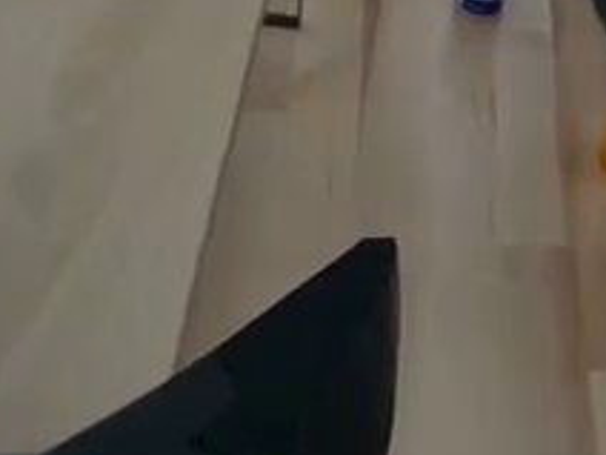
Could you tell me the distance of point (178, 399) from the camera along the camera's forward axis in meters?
0.072

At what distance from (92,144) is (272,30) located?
0.925 ft

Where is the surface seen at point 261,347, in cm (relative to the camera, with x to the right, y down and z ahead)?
(-0.3, 1.0, 8.0)

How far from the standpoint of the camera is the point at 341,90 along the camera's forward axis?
626 mm

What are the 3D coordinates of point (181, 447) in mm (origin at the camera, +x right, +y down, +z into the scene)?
(-8, 14, 65)

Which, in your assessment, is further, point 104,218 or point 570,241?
point 570,241

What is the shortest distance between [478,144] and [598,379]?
0.176 meters

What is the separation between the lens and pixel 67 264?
14.57 inches

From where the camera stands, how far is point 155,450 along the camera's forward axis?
0.065m

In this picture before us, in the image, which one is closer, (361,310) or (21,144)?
(361,310)

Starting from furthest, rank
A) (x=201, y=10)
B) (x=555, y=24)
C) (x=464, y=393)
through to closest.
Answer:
1. (x=555, y=24)
2. (x=464, y=393)
3. (x=201, y=10)

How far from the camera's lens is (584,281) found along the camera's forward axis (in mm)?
543

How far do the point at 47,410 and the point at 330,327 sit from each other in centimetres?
27.2

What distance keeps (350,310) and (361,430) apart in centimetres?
1.1

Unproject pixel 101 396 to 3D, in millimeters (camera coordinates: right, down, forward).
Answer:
(-66, 56, 340)

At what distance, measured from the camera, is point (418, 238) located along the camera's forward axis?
1.833 ft

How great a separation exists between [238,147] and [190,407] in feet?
1.736

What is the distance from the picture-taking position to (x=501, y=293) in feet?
1.762

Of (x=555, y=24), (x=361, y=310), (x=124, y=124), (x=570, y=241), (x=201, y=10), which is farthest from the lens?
(x=555, y=24)

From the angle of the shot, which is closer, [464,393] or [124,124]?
[124,124]

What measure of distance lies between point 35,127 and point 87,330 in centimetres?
10.0

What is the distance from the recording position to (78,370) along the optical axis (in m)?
0.346

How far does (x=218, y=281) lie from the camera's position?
53.9 centimetres
